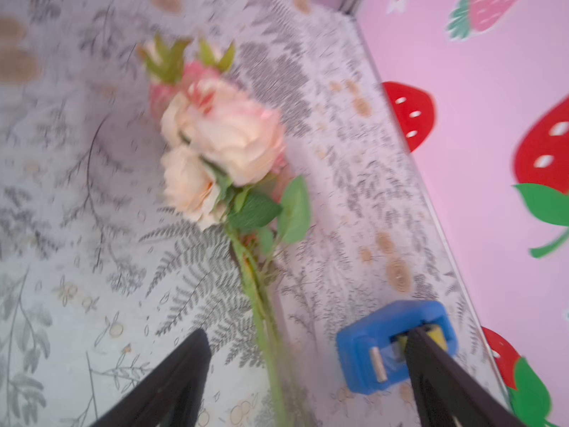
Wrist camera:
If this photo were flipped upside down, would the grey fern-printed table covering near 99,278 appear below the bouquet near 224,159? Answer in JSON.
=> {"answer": "no"}
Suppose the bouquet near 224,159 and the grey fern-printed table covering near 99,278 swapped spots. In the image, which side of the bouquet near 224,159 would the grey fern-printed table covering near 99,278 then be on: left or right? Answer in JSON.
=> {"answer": "right"}
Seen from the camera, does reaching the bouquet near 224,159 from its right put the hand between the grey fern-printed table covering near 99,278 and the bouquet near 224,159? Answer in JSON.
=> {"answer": "no"}
